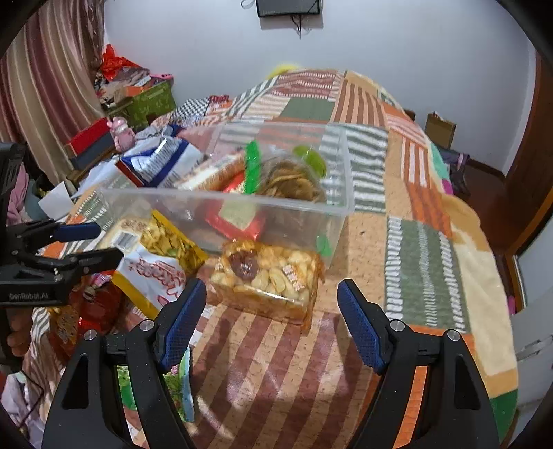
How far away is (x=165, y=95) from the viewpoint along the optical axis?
1.350 metres

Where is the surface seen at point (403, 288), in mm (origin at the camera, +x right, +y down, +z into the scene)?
(111, 49, 150)

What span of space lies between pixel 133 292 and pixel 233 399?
95 mm

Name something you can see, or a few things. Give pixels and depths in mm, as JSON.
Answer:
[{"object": "red packet", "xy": [235, 218], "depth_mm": 155}]

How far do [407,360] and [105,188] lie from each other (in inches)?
10.50

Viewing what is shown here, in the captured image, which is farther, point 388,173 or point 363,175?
point 388,173

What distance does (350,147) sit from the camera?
337 millimetres

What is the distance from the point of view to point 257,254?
158 mm

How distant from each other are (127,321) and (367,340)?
0.604 feet

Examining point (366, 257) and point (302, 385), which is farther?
point (366, 257)

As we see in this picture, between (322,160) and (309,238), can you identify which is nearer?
(309,238)

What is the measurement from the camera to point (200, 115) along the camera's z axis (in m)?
0.897

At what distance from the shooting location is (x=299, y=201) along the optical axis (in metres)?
0.133

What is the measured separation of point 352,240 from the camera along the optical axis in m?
0.196

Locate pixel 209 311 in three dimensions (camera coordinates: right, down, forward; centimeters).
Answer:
(-4.7, 6.4, 15.2)

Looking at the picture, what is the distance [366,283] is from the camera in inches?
6.33

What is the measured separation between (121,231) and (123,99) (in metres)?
1.580

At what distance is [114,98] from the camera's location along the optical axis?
1.061 m
